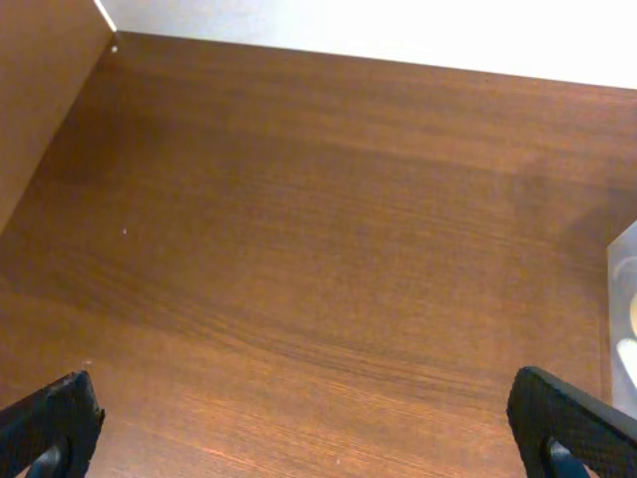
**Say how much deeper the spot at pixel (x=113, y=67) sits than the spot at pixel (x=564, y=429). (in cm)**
56.7 centimeters

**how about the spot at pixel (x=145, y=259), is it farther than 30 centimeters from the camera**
yes

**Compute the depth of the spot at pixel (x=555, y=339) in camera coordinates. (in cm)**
43.2 centimeters

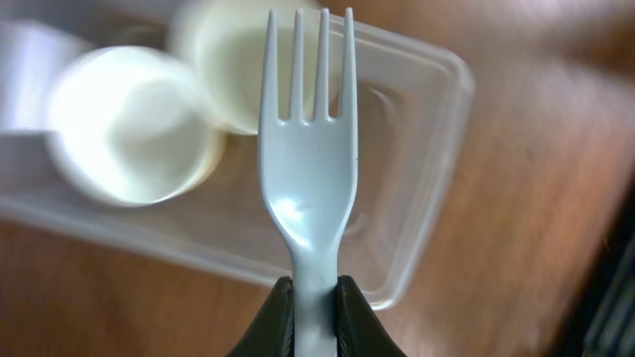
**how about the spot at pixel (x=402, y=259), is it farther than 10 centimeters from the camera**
yes

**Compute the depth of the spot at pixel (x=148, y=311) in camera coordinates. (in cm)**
34.2 centimeters

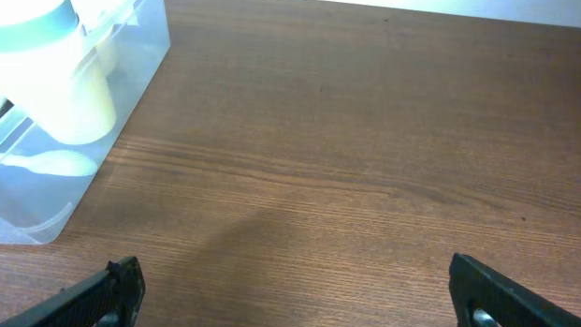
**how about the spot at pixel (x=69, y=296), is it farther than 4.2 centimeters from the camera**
yes

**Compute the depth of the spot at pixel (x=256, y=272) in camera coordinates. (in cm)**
21.8 centimeters

